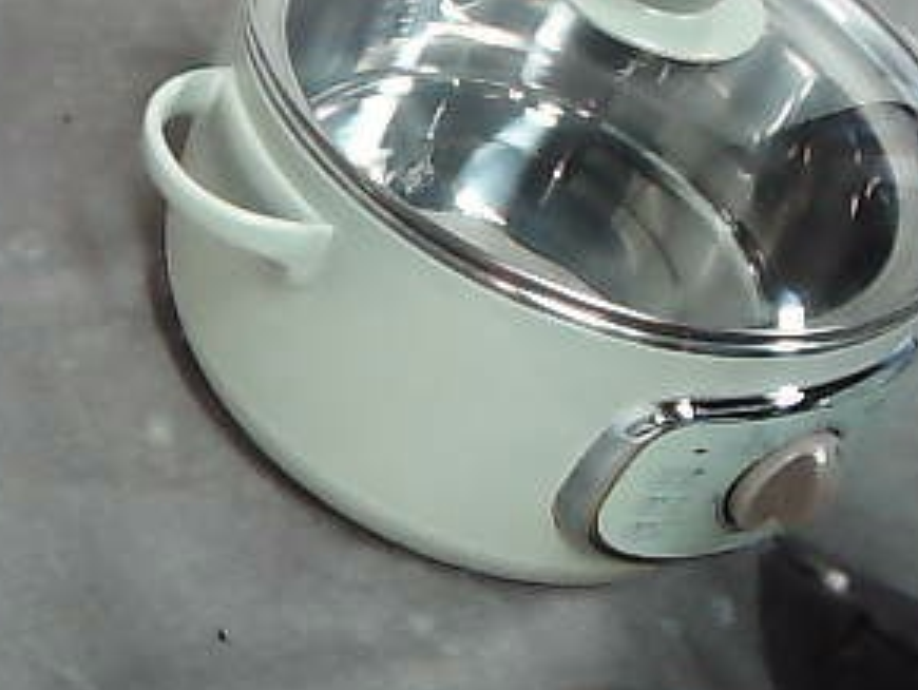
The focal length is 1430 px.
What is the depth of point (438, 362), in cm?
39.5
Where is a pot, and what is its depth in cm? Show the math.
Position in the image: (447, 378)
Edges: (240, 21), (870, 404)
Size in pixels = √((870 − 240)² + (404 − 21)²) = 737 px
True size ≈ 21.1 cm
Depth = focal length × true size / size in pixels = 1430 × 21.1 / 737 = 40.9 cm
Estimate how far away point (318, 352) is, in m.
0.419
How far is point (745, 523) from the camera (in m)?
0.422
